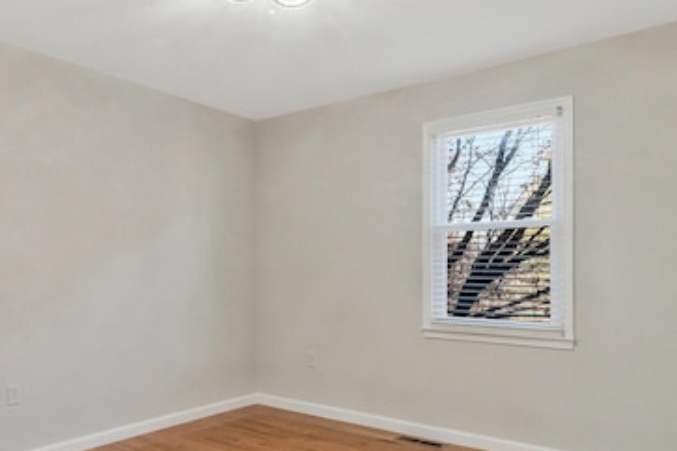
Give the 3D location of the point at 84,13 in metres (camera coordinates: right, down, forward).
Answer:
(-1.33, -1.11, 3.02)

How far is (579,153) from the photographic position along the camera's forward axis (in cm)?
385

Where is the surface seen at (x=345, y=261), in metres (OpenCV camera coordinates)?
(0.04, 0.30, 4.73)

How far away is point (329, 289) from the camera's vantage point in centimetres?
479

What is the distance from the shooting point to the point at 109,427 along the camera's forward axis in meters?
3.77

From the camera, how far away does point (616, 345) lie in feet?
12.0

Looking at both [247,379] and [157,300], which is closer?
[157,300]

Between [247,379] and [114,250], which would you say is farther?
[247,379]

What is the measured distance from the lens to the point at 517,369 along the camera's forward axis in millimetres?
3954

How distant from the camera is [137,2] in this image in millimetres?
2935

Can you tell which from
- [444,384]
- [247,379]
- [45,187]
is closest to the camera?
[45,187]

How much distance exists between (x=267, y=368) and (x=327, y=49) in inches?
108

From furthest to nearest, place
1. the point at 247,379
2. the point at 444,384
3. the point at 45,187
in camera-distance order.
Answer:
the point at 247,379 → the point at 444,384 → the point at 45,187

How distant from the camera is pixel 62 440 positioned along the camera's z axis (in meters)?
3.46

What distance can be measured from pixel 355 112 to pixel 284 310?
1719 millimetres

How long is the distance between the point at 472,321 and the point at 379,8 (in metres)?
2.11

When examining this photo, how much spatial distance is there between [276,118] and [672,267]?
3.09 m

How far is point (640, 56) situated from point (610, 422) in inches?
81.5

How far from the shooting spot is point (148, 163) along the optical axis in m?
4.26

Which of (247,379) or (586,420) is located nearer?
(586,420)

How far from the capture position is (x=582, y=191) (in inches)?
151

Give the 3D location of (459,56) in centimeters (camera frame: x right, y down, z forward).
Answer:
(72, -104, 398)

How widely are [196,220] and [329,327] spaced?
1.37 meters
